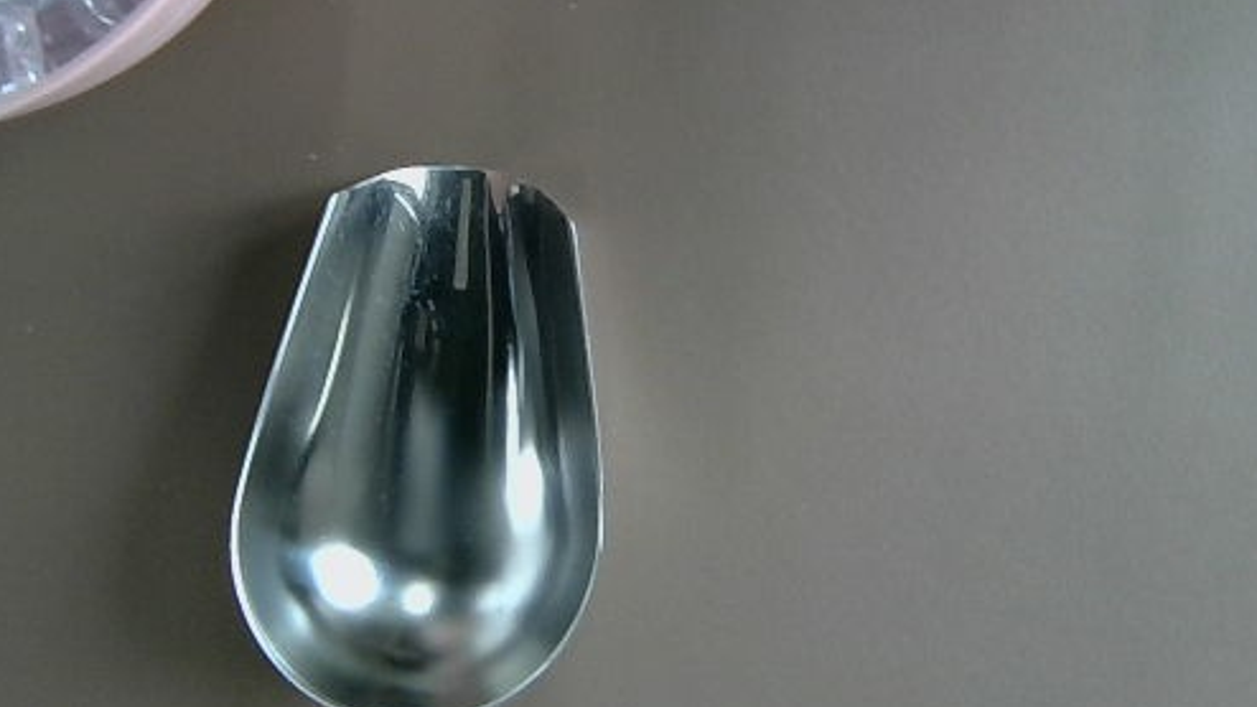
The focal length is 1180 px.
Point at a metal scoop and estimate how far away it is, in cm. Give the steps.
Position in the image: (421, 494)
Edges: (237, 495), (599, 495)
Span in pixels = 599 - 237 = 362 px
True span ≈ 9.6 cm
Depth = focal length × true span / span in pixels = 1180 × 9.6 / 362 = 31.3 cm
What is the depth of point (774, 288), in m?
0.35
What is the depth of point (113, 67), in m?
0.28
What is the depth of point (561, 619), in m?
0.31
